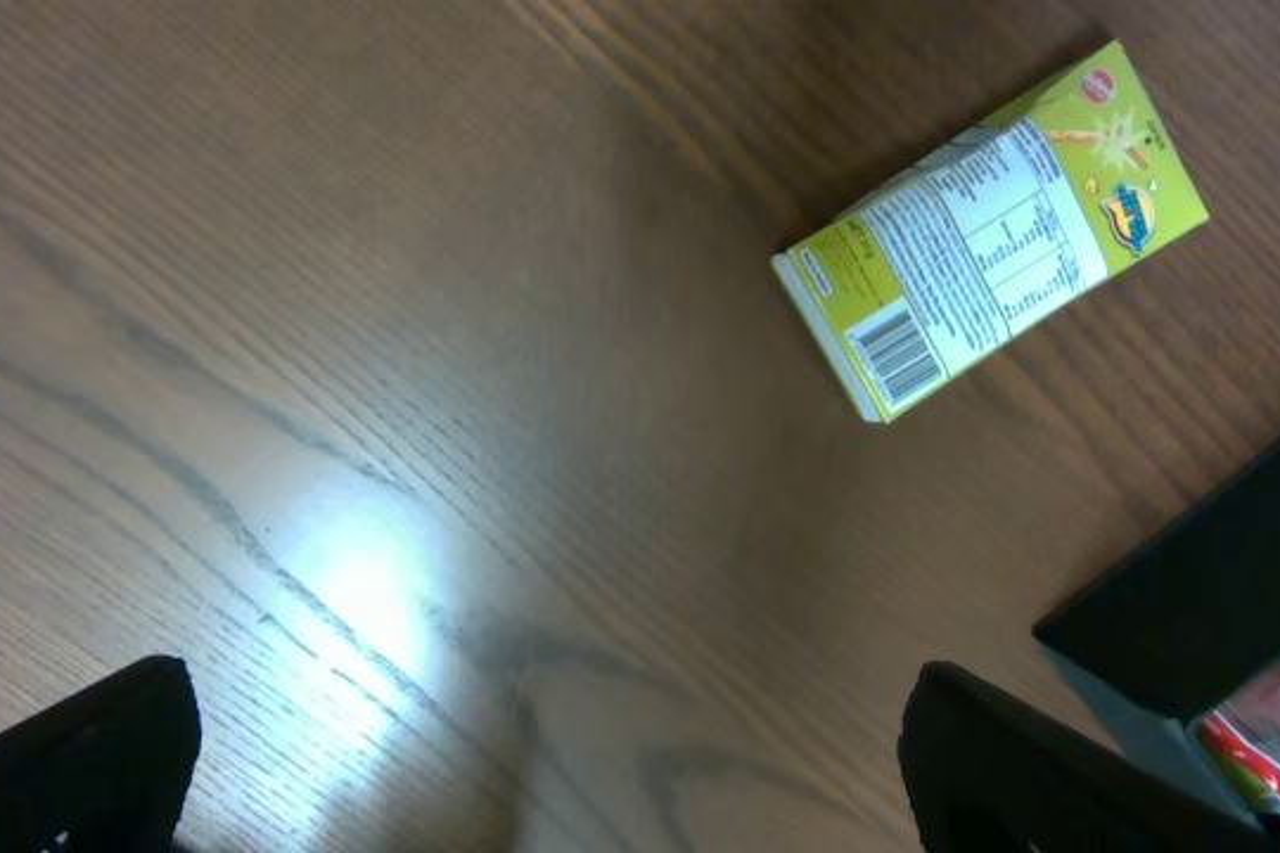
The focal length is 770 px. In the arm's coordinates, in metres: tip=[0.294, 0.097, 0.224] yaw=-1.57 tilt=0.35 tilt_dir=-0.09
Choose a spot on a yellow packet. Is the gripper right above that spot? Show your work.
Yellow packet: pixel (1051, 197)
Where the gripper would land: (523, 445)
Error right in the image ≈ 0.198 m
Error up in the image ≈ 0.100 m
Image right, in the arm's axes = (cos(yaw), sin(yaw)) = (cos(-1.57), sin(-1.57)) = (0.001, -1.000)
Image up, in the arm's axes = (-sin(yaw), cos(yaw)) = (1.000, 0.001)
Move = error right × image right + error up × image up = 0.198 × (0.001, -1.000) + 0.100 × (1.000, 0.001) = (0.100, -0.198) m
Goal = tip + move = (0.294, 0.097) + (0.100, -0.198) = (0.394, -0.101) m
Length of the move = √(0.100² + (-0.198)²) = 0.222 m
Lined up (within 0.02 m)? 0.222 ≥ 0.02, so no
